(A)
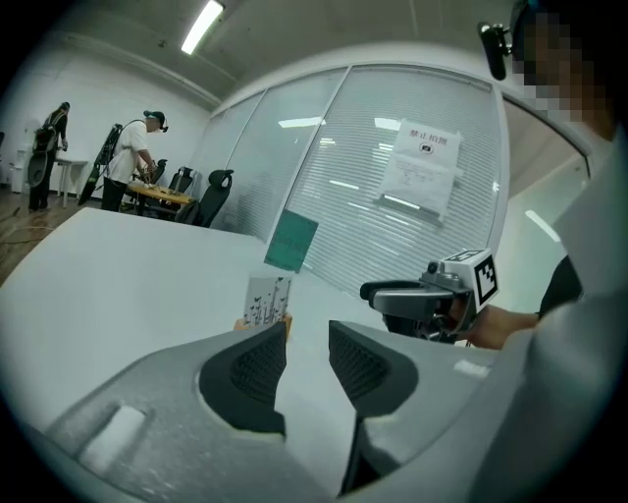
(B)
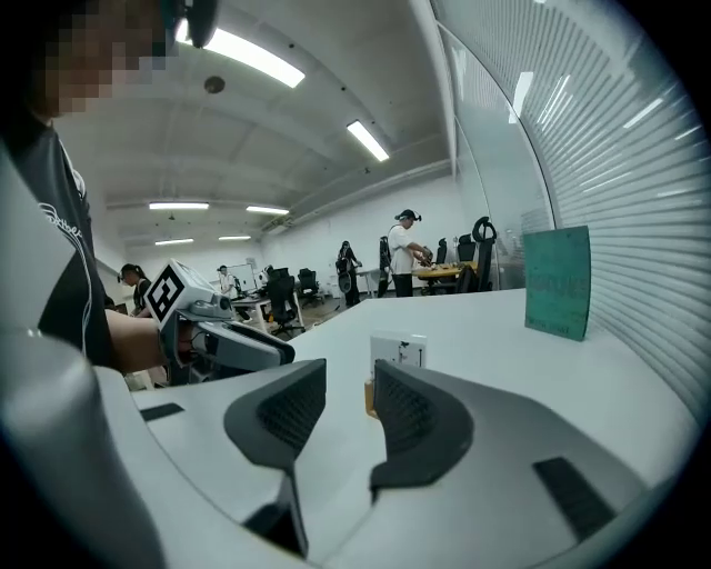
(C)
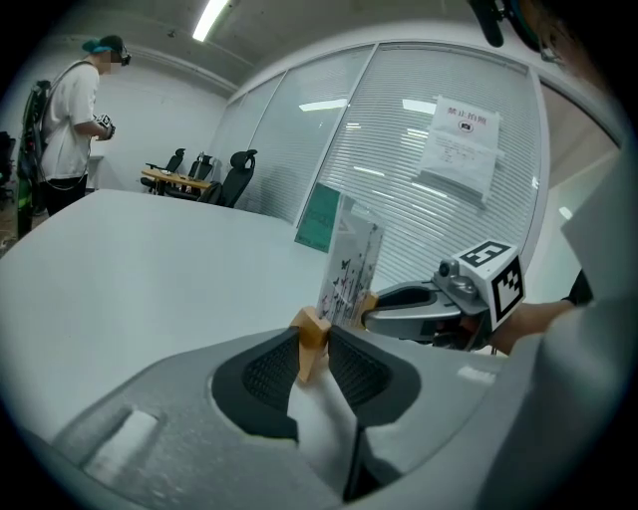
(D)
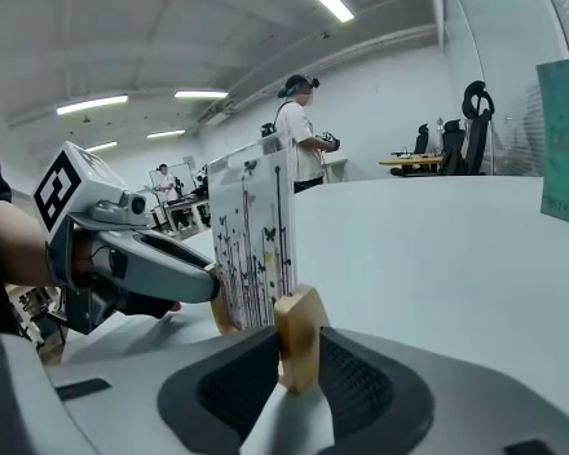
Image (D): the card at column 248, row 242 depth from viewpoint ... 12.6 cm
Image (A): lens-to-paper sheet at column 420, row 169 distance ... 55.1 cm
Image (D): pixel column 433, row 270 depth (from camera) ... 17.1 cm
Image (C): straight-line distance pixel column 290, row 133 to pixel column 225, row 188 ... 69.0 cm
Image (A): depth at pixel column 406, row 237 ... 60.2 cm
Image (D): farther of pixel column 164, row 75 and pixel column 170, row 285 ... Pixel column 164, row 75
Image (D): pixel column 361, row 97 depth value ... 332.7 cm
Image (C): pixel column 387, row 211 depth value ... 64.7 cm
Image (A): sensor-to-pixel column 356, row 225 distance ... 71.8 cm
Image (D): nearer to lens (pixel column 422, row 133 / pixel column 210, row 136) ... Pixel column 422, row 133
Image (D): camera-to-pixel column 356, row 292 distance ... 18.1 cm
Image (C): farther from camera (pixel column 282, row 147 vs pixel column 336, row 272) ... Pixel column 282, row 147
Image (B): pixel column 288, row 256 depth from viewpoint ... 643.8 cm
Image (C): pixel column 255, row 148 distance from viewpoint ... 131.8 cm
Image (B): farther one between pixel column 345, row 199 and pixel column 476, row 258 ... Pixel column 345, row 199
